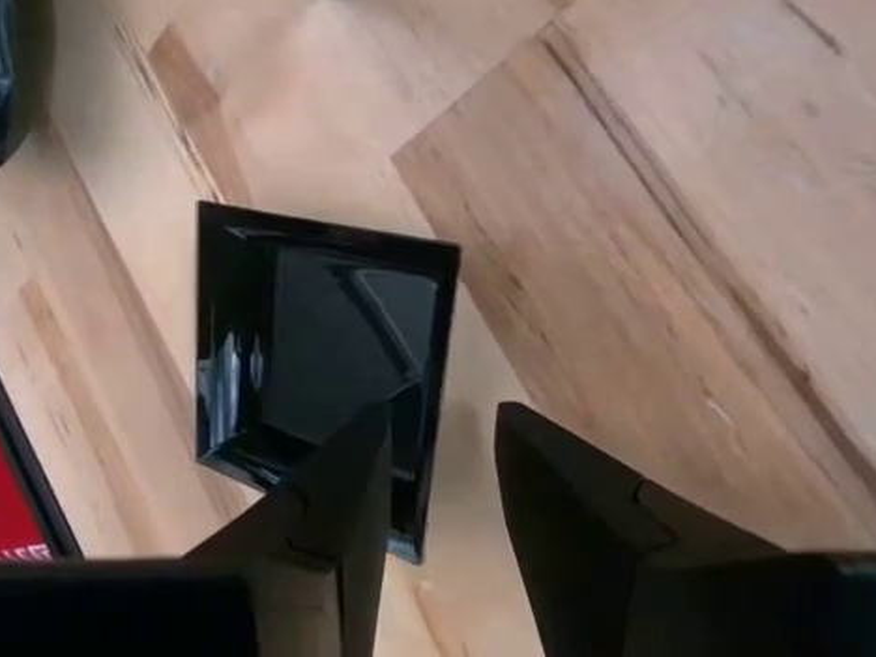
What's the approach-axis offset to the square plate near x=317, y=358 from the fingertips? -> 2.9 cm
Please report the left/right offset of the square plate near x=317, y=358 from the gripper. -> 2.6 cm to the left
